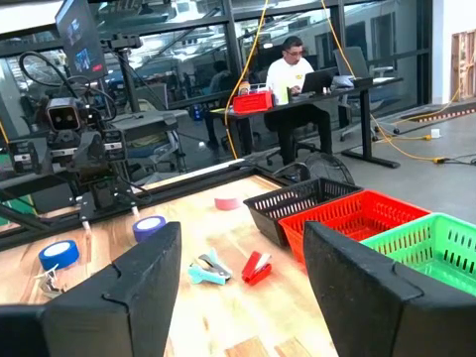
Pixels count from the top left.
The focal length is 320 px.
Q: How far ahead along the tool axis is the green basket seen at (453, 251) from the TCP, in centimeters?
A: about 20.6 cm
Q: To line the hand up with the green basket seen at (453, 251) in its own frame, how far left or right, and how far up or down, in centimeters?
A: right 25.0 cm, then down 14.3 cm
